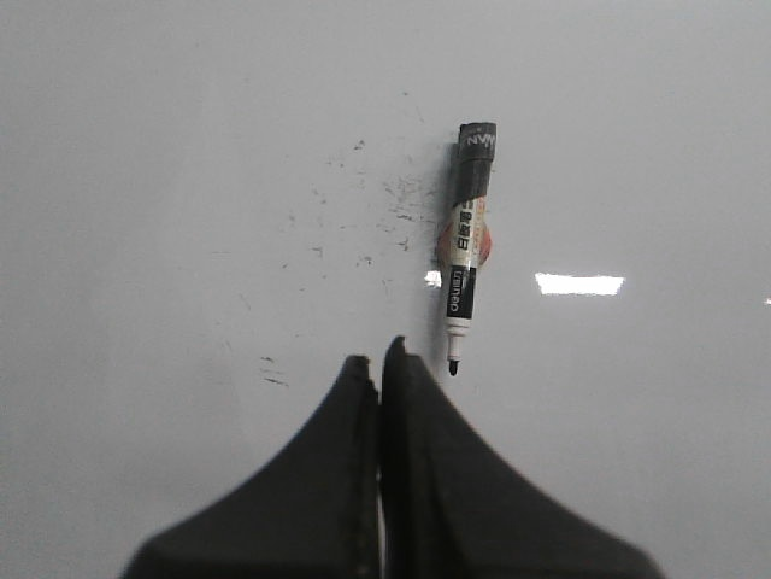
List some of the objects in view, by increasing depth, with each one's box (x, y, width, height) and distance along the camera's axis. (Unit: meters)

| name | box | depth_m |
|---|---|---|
| black and white marker | [446, 123, 50, 252] | 0.324 |
| small red round object | [436, 221, 57, 47] | 0.340 |

